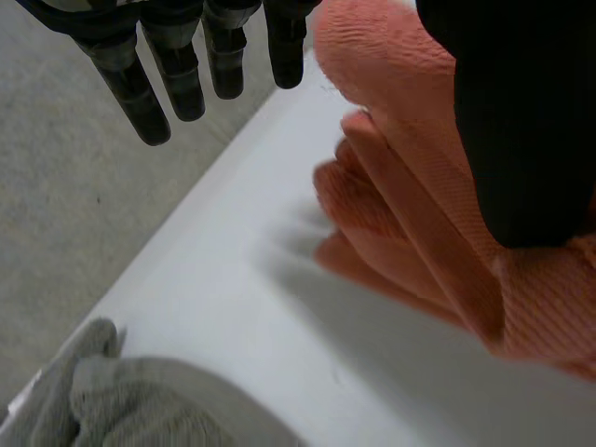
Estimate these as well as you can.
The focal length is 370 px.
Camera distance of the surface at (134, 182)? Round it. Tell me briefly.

Its depth is about 58 centimeters.

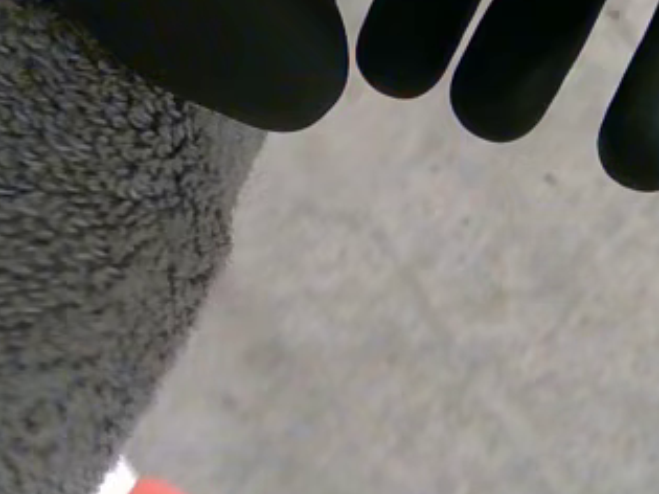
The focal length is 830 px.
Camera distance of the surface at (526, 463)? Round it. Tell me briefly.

Its depth is about 71 centimeters.

